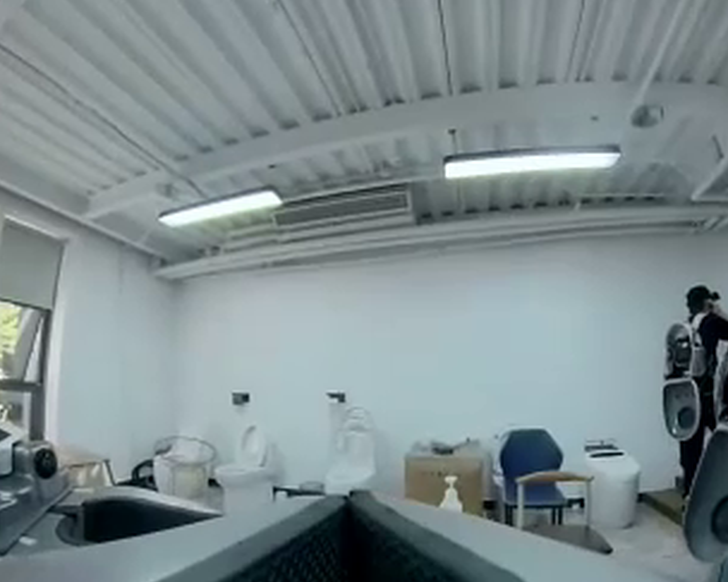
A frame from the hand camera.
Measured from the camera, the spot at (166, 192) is 2.40 metres away.
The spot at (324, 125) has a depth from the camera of 2.30 metres.
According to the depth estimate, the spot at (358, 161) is 2.80 metres from the camera.
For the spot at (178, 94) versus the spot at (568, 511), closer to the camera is the spot at (178, 94).
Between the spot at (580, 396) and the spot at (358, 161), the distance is 2.80 metres.
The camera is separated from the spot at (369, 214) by 3.08 metres.
